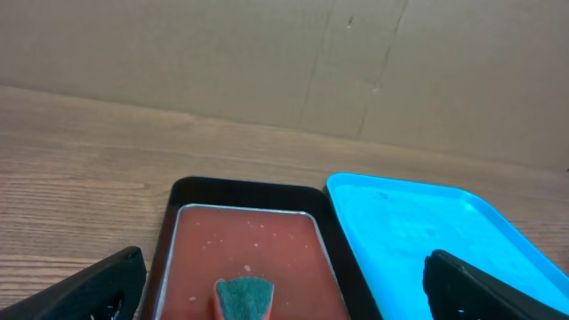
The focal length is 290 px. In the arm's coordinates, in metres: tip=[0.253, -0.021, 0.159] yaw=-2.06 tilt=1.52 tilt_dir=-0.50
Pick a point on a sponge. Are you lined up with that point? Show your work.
Sponge: at (244, 293)
Going straight down, the gripper lands: below the image
Offset right in the image ~ 0.000 m
Offset up in the image ~ 0.089 m
Image right, in the arm's axes = (cos(yaw), sin(yaw)) = (cos(-2.06), sin(-2.06)) = (-0.470, -0.883)
Image up, in the arm's axes = (-sin(yaw), cos(yaw)) = (0.883, -0.470)
Move = offset right * image right + offset up * image up = 0.000 * (-0.470, -0.883) + 0.089 * (0.883, -0.470) = (0.079, -0.042) m
Target = tip + move = (0.253, -0.021) + (0.079, -0.042) = (0.332, -0.063) m
Length of the move = sqrt(0.079**2 + (-0.042)**2) = 0.089 m
Lined up (within 0.02 m)? 0.089 >= 0.02, so no
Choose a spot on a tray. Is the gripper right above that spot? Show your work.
Tray: at (405, 218)
Going straight down, the gripper lands: below the image
Offset right in the image ~ 0.225 m
Offset up in the image ~ 0.267 m
Image right, in the arm's axes = (cos(yaw), sin(yaw)) = (cos(-2.06), sin(-2.06)) = (-0.470, -0.883)
Image up, in the arm's axes = (-sin(yaw), cos(yaw)) = (0.883, -0.470)
Move = offset right * image right + offset up * image up = 0.225 * (-0.470, -0.883) + 0.267 * (0.883, -0.470) = (0.130, -0.324) m
Target = tip + move = (0.253, -0.021) + (0.130, -0.324) = (0.383, -0.345) m
Length of the move = sqrt(0.130**2 + (-0.324)**2) = 0.349 m
Lined up (within 0.02 m)? 0.349 >= 0.02, so no
